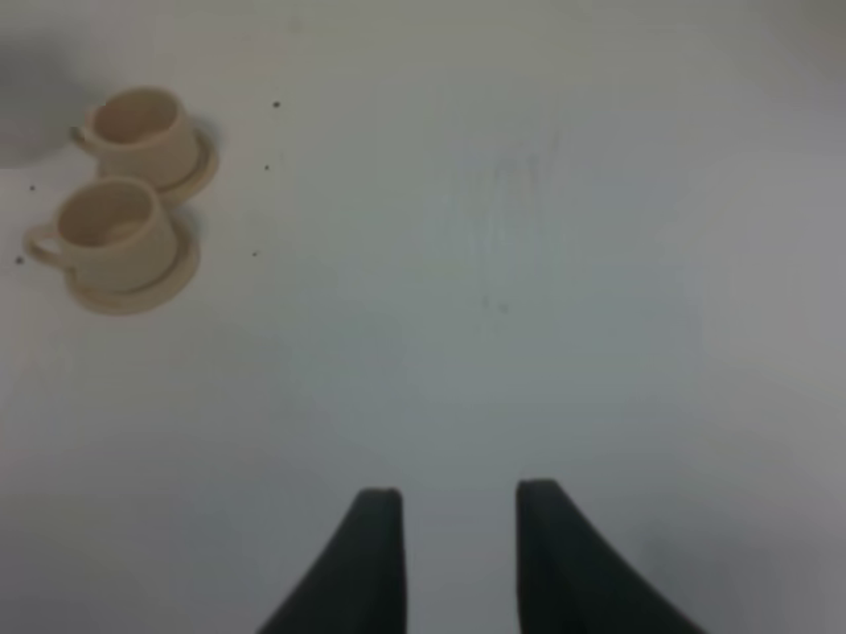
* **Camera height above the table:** 35.2cm
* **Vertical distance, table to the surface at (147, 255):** 2.8cm
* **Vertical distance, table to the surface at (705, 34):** 0.0cm
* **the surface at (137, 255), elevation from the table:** 3.2cm
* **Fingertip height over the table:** 23.7cm
